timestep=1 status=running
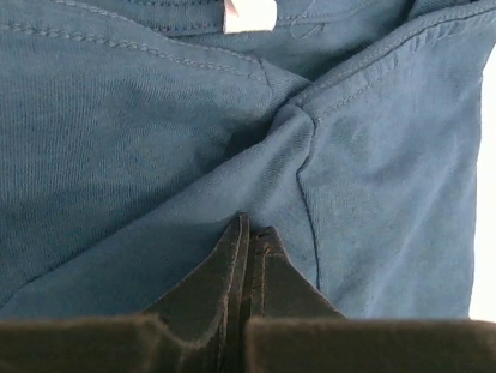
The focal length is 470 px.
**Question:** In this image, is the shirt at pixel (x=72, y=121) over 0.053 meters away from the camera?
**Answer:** Yep.

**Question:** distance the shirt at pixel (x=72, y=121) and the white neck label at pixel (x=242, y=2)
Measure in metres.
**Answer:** 0.060

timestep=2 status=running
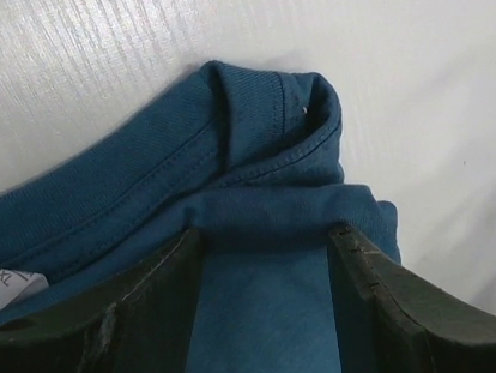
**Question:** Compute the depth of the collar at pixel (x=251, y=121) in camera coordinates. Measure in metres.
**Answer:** 0.147

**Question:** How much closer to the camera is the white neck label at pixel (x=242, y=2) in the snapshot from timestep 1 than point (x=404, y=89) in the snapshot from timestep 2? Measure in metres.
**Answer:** 0.063

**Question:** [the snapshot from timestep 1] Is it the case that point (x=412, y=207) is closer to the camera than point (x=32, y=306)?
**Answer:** Nope.

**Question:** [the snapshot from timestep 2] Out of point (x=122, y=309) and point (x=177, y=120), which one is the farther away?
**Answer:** point (x=177, y=120)

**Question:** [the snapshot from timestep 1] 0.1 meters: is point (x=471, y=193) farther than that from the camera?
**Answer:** Yep.

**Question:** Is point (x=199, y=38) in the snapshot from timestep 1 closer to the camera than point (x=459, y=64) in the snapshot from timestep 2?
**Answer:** Yep.

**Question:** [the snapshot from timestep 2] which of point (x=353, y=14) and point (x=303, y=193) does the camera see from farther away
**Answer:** point (x=353, y=14)

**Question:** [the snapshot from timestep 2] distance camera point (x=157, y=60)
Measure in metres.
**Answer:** 0.138

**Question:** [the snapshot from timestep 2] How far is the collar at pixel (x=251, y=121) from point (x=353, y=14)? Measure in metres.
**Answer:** 0.067

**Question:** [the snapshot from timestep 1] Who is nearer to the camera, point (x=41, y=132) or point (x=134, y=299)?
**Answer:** point (x=41, y=132)

